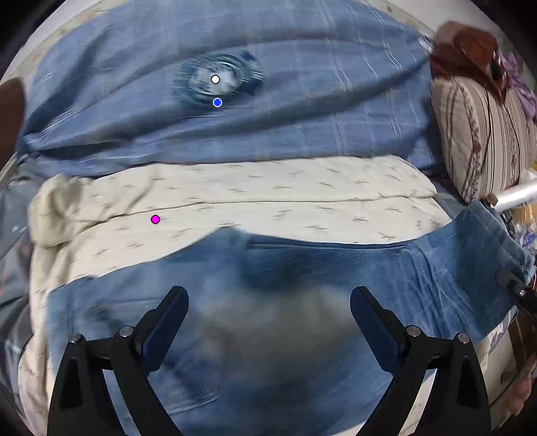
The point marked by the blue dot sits 29.6 cm from the camera.
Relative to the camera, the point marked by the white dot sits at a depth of 28.0 cm.
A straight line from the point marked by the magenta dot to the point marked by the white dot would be 26.1 cm long.
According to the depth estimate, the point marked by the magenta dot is 28.4 cm from the camera.
